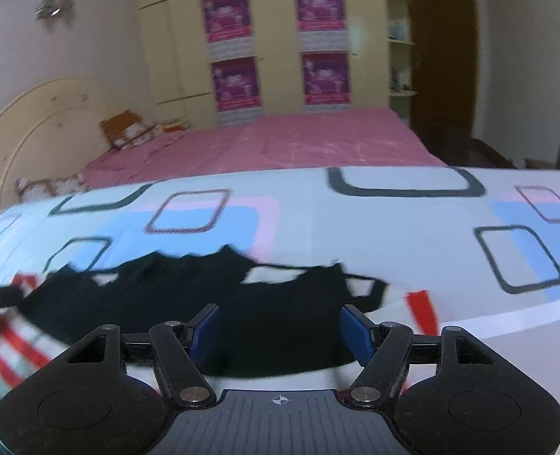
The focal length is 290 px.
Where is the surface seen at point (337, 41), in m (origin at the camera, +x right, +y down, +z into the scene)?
(0.465, -1.525, 1.982)

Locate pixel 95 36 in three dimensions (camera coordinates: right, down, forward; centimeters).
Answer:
(-128.7, -135.5, 138.5)

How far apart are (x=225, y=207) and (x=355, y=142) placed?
101.7 cm

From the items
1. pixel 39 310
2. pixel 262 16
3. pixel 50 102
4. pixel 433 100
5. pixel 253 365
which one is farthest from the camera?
pixel 433 100

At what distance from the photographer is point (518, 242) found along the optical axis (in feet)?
0.858

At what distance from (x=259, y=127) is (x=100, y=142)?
41.96 inches

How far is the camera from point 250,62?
2124 mm

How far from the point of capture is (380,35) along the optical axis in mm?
1914

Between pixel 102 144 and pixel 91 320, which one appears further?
pixel 102 144

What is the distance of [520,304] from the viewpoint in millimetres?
194

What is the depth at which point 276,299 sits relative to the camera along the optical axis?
23.2cm

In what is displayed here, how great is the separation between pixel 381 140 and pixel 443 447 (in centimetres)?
137.2

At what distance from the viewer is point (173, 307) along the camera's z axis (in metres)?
0.242

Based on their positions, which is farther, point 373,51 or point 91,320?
point 373,51

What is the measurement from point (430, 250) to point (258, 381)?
8.47 inches

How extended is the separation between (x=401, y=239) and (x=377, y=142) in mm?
1057

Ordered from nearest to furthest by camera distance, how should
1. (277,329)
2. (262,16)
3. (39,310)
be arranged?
(277,329)
(39,310)
(262,16)

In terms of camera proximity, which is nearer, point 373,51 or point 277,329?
point 277,329

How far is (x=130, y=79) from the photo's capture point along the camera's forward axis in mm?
1882

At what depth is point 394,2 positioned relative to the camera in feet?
6.382

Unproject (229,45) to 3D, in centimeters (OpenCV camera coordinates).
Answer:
(-41.5, -151.3, 204.0)

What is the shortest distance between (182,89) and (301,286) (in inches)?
100.18

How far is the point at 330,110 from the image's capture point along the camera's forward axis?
2.316 metres
